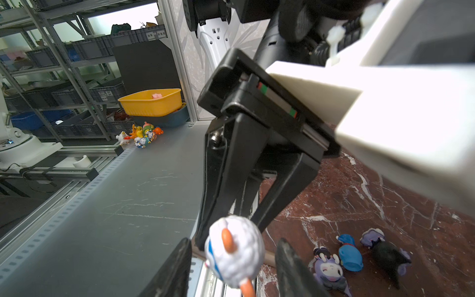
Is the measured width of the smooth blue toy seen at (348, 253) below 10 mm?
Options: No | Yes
No
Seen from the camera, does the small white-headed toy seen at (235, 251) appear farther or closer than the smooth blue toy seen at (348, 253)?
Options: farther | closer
closer
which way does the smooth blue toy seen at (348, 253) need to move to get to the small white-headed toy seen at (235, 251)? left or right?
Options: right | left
left
